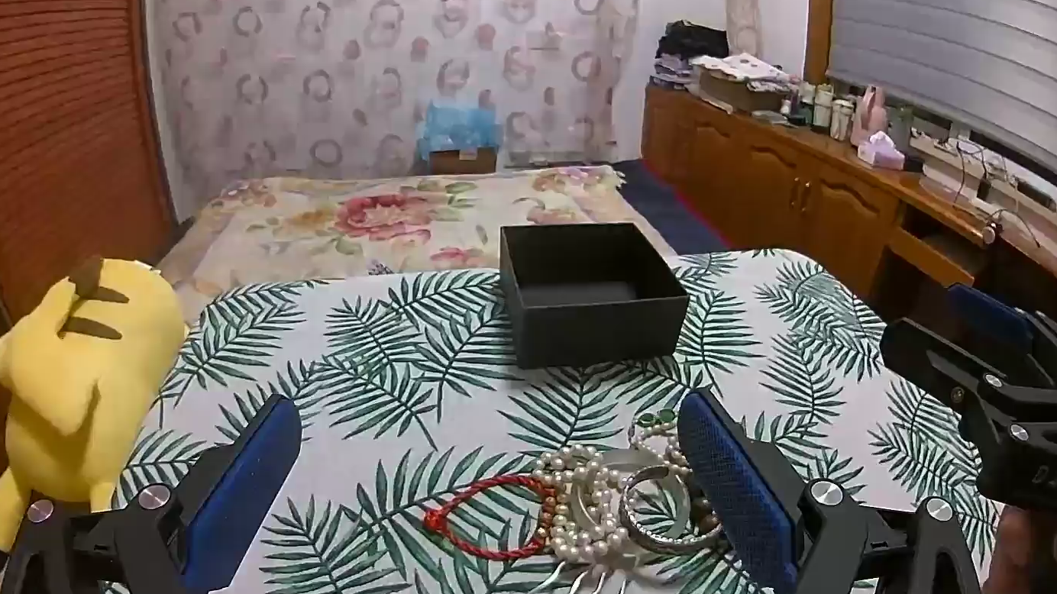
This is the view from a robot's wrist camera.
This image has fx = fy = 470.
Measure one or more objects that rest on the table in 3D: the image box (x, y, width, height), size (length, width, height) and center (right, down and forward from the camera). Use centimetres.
1. white pearl necklace: [532, 445, 96, 118]; [7.0, 4.7, 2.3]; [2.9, 11.4, 23.9] cm

